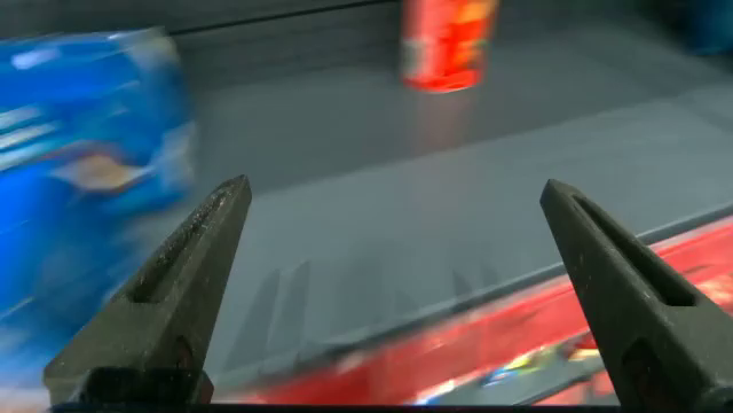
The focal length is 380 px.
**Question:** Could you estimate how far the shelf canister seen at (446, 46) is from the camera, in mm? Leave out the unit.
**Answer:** 318

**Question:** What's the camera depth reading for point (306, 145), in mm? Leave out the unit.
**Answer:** 287

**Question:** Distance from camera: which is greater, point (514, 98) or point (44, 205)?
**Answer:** point (514, 98)

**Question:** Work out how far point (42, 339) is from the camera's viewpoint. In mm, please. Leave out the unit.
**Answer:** 125

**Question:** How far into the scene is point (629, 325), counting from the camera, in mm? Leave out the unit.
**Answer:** 81

